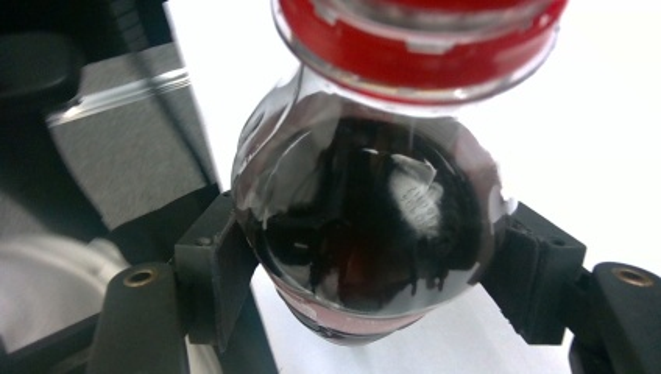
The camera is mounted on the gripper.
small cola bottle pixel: [367, 234]
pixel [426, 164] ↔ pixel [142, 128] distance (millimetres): 1227
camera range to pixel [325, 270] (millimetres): 69
